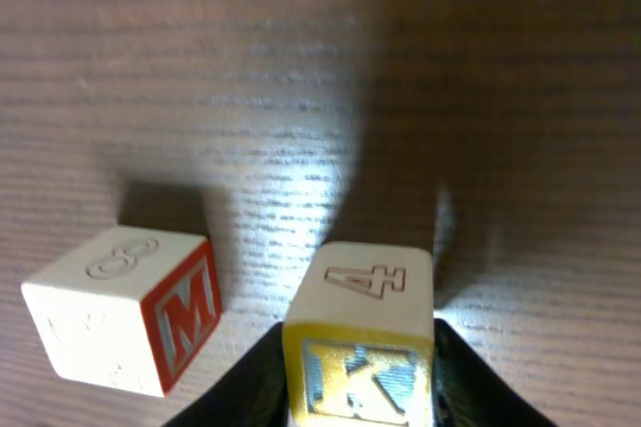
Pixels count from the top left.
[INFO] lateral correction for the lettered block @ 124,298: 49 millimeters left
